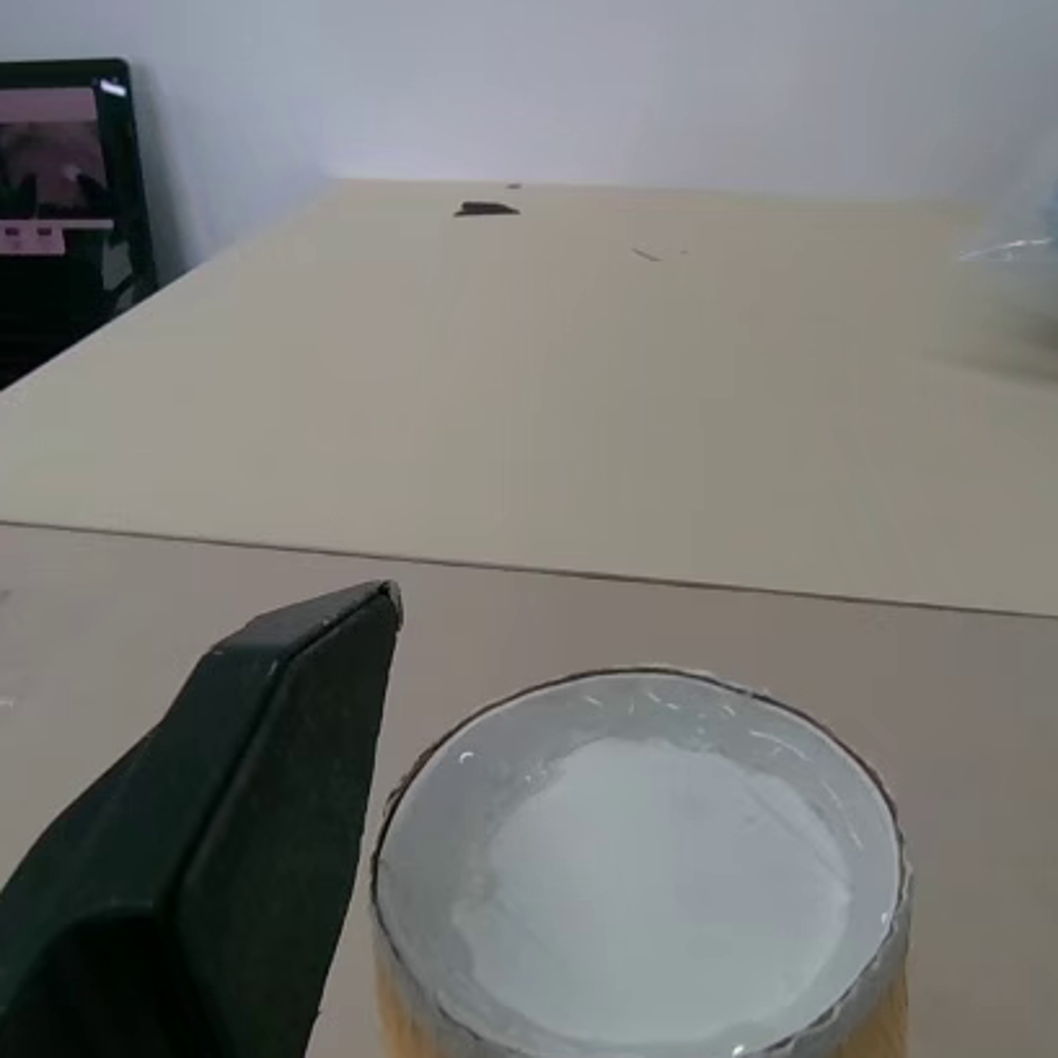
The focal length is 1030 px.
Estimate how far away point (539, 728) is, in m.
0.111
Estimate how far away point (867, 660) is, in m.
0.254
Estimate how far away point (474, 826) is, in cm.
9.9
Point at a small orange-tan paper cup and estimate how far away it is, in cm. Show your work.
Pixel: (645, 885)
Opposite edges: (375, 906), (907, 923)
Span in pixels = √((907 - 375)² + (923 - 906)²) = 532 px
True span ≈ 4.9 cm
Depth = focal length · true span / span in pixels = 1030 · 4.9 / 532 = 9.5 cm
